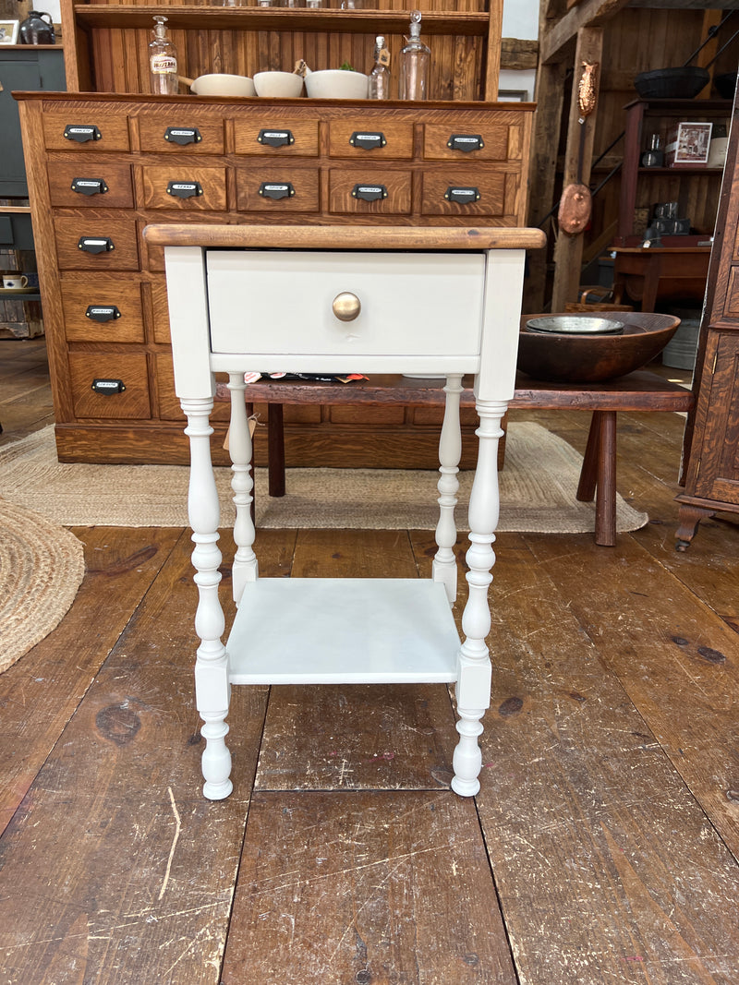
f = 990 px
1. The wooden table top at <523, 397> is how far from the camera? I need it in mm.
The depth is 2364 mm.
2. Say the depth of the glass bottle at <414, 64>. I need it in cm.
Somewhere near 299.3 cm.
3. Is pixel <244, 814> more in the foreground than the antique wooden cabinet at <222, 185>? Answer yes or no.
Yes
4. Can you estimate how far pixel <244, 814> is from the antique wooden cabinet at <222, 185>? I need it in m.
They're about 1.885 m apart.
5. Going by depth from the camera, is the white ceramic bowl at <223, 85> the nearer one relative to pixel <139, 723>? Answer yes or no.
No
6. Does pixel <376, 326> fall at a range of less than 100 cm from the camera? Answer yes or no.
No
